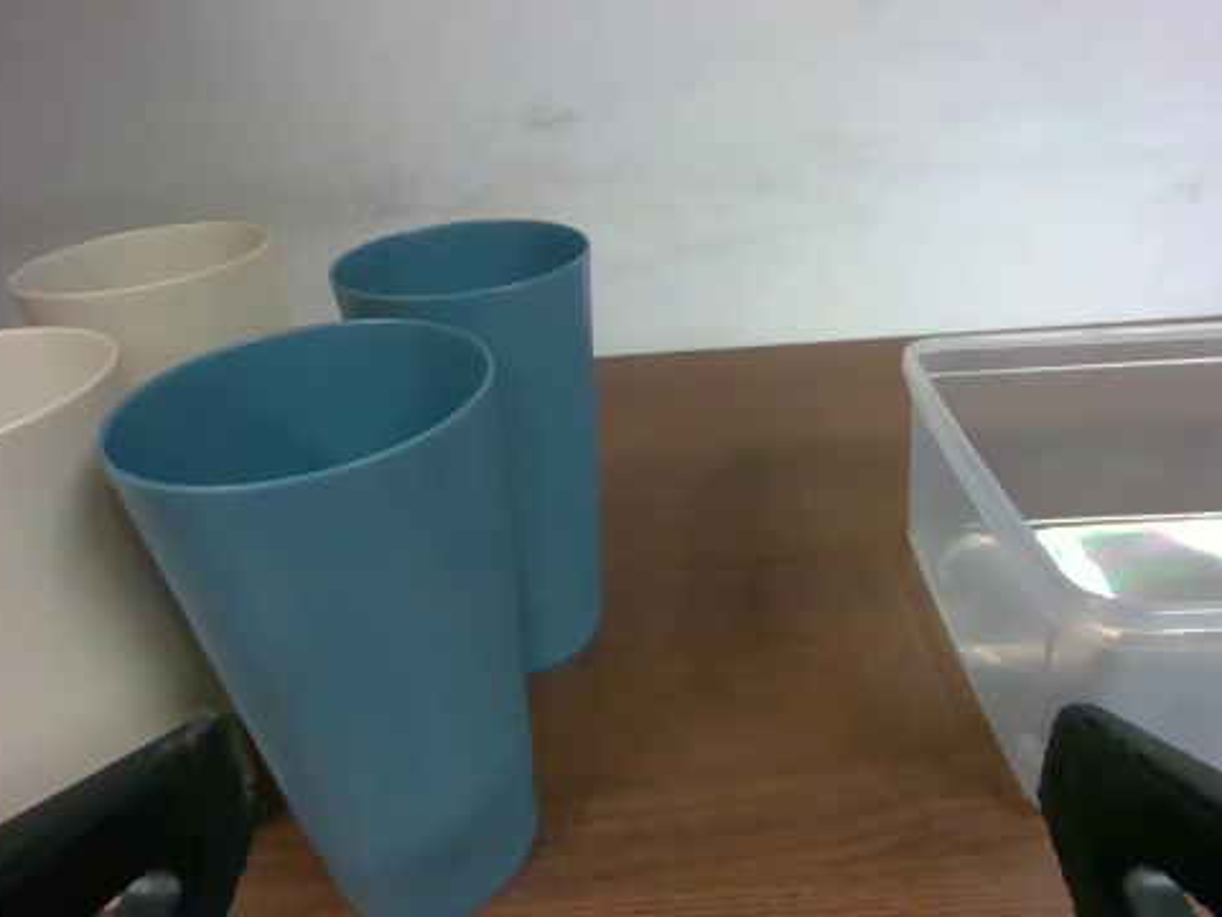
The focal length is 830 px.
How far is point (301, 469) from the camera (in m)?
0.26
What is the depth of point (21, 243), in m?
0.59
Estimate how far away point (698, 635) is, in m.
0.36
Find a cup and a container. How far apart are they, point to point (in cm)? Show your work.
Cup: pixel (375, 406), depth ≈ 25.5 cm
Container: pixel (1190, 482), depth ≈ 39.4 cm
Gap across the image ≈ 34.4 cm
Depth gap = 39.4 - 25.5 = 13.9 cm
Straight-line distance = √(gap across the image² + depth gap²) = √(34.4² + 13.9²) = 37.1 cm
